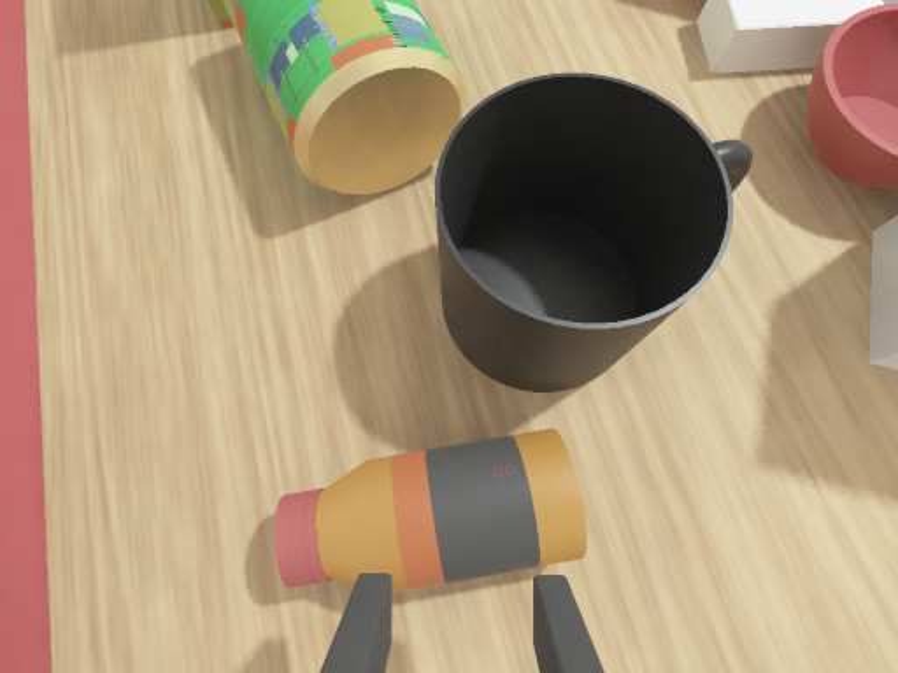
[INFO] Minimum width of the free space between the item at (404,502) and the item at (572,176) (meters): 0.018
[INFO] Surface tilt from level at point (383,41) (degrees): 11
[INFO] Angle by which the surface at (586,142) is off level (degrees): 90
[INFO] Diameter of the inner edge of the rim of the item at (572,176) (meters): 0.083
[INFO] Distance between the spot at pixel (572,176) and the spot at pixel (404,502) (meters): 0.141
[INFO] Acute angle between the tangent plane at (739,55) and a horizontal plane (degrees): 90
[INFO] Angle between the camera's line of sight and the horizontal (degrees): 72
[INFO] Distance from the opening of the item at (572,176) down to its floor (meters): 0.077
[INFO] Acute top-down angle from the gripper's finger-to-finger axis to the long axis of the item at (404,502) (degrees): 10
